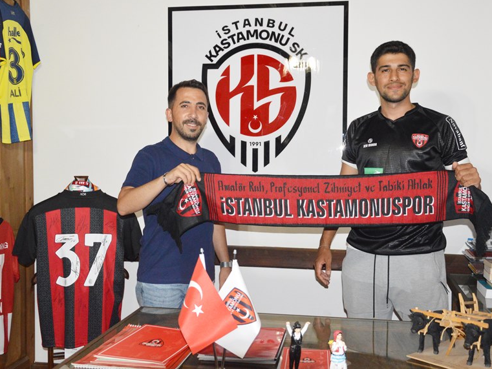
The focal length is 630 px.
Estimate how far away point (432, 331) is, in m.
1.822
